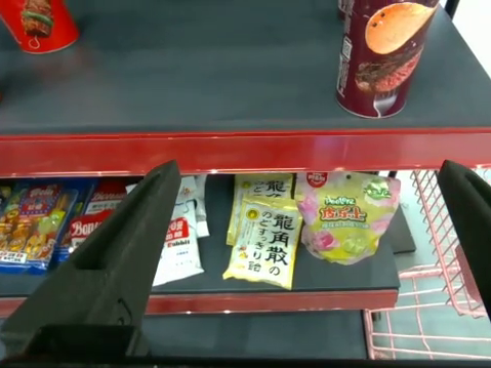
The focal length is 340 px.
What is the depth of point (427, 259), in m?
1.15
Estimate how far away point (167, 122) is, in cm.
30.7
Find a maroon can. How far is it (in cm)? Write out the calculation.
Location: (380, 55)
Endpoints: (339, 56), (419, 58)
Span in the image = √((419 − 339)² + (58 − 56)²) = 80 px
True span ≈ 6.3 cm
Distance from the camera = focal length × true span / span in the image = 340 × 6.3 / 80 = 26.8 cm
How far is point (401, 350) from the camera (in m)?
0.93
